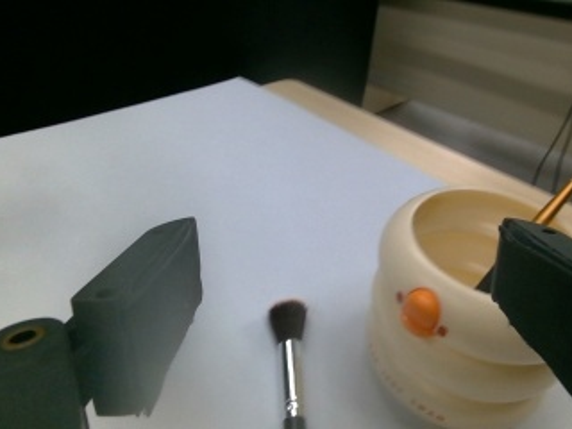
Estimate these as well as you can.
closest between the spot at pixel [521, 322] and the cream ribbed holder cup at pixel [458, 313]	The spot at pixel [521, 322]
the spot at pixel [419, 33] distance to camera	1.48 m
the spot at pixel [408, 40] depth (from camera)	1.53 m
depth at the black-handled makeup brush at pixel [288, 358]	0.23 m
